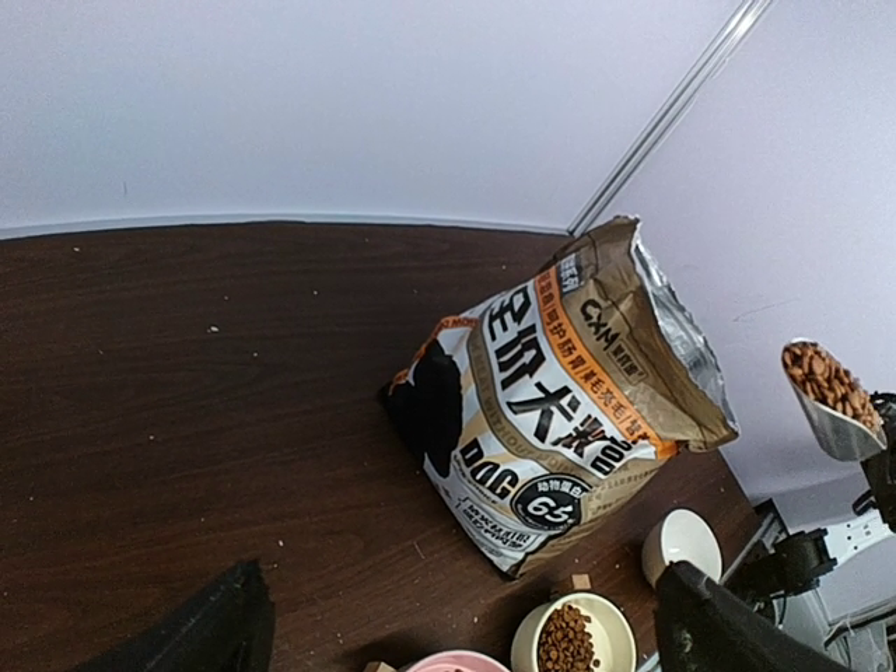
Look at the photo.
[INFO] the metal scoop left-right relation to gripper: right
